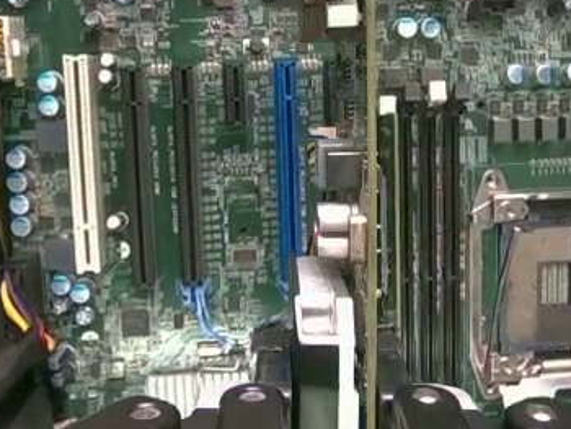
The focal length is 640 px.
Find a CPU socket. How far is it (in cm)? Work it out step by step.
Location: (552, 252)
Edge pixels: (550, 190), (557, 371)
Apparent size = √((557 - 550)² + (371 - 190)²) = 181 px
Real size ≈ 8.1 cm
Distance = focal length × real size / apparent size = 640 × 8.1 / 181 = 28.6 cm
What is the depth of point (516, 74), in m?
0.265
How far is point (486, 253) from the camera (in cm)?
27.8
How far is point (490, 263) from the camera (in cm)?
27.8
